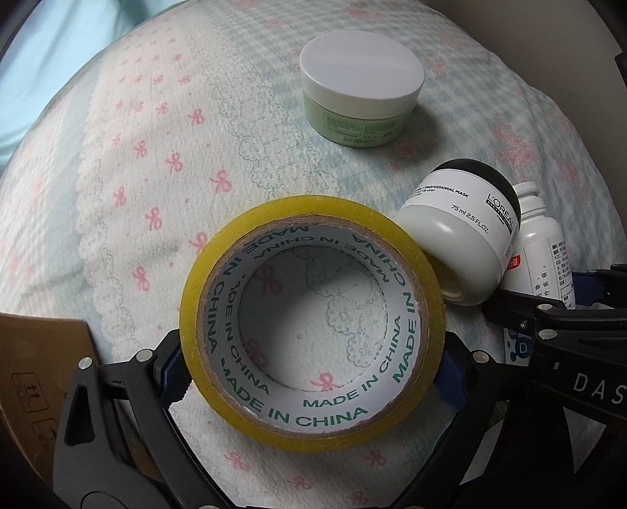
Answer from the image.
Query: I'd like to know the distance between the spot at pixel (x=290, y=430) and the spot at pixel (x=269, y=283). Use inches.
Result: Approximately 2.7 inches.
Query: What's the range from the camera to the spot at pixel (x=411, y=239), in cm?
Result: Approximately 7.9 centimetres.
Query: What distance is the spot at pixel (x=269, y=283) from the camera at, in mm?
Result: Approximately 113 millimetres.
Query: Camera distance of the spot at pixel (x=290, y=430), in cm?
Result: Approximately 6.5 centimetres.
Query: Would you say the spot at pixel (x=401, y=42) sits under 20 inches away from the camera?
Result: Yes.
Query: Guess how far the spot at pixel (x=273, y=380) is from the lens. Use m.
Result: Approximately 0.101 metres.
